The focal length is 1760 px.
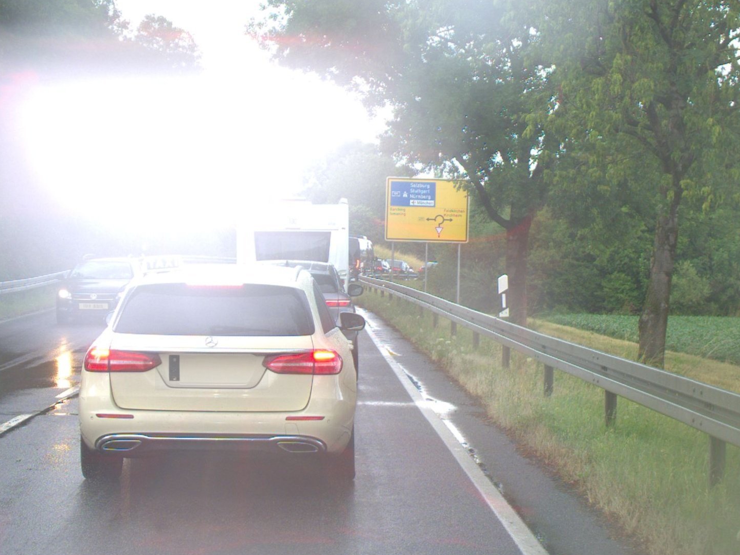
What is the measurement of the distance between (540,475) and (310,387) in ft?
8.65

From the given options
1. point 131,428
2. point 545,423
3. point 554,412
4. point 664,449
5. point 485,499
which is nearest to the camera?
point 131,428

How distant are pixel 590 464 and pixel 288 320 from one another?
2.97 m

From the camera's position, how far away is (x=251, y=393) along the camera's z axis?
10.8 metres

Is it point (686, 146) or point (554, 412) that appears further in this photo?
point (686, 146)

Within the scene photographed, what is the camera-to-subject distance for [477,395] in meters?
20.4

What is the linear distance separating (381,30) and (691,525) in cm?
3470

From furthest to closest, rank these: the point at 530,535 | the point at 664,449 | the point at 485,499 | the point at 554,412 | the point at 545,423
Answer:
the point at 554,412
the point at 545,423
the point at 664,449
the point at 485,499
the point at 530,535

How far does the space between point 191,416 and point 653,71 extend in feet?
57.0

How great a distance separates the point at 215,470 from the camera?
10.9 meters

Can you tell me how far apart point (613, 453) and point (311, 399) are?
10.2 ft

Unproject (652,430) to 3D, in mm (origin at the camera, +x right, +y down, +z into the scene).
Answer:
(2379, 1277, 14886)

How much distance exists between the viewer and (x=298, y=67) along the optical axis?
4669cm

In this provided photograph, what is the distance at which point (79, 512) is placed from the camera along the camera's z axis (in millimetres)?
10629

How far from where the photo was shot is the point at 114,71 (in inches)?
2368

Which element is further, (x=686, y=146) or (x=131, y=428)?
(x=686, y=146)

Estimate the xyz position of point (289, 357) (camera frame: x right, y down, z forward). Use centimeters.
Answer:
(-50, 49, 1084)

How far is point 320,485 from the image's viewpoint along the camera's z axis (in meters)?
11.2

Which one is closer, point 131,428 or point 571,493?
point 131,428

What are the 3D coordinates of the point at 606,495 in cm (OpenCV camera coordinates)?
(151, 139, 1131)

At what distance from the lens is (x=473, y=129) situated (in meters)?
43.2

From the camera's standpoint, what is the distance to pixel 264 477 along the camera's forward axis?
10.7 m

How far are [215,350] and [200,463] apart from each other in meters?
0.70
